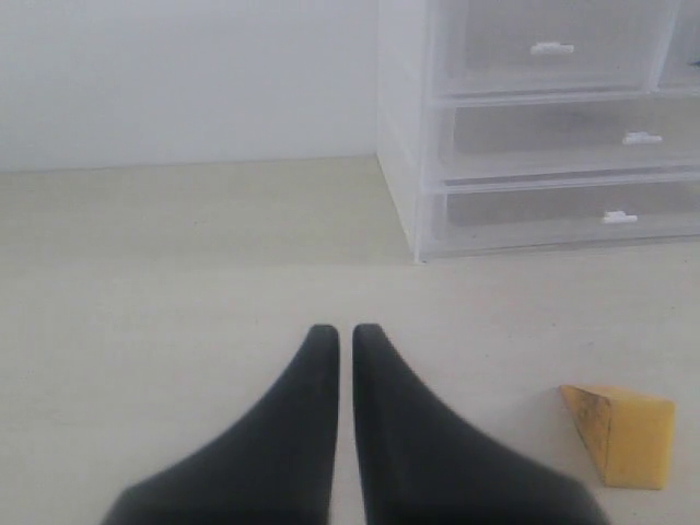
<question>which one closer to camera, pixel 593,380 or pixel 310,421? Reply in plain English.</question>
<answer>Pixel 310,421 is in front.</answer>
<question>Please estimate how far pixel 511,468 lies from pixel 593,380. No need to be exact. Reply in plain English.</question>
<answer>Around 347mm, point to point.</answer>
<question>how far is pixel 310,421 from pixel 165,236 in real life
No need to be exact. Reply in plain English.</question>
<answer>Best guess: 497mm.</answer>
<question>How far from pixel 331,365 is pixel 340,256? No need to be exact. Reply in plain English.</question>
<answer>Straight line: 404mm.</answer>
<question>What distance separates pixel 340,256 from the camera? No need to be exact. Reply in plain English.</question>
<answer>Looks like 502mm.</answer>
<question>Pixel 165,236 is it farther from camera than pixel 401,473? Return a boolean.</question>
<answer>true</answer>
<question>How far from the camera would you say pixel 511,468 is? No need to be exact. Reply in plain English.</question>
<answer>About 61mm.</answer>
